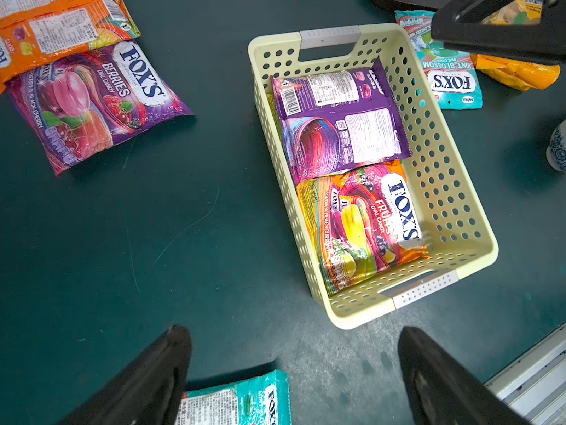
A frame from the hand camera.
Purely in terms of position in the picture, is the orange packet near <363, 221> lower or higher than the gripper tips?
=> Higher
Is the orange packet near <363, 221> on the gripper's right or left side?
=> Right!
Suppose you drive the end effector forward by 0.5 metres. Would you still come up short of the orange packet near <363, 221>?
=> no
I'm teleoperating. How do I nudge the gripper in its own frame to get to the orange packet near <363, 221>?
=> Right by 0.086 metres, then down by 0.063 metres, then forward by 0.196 metres
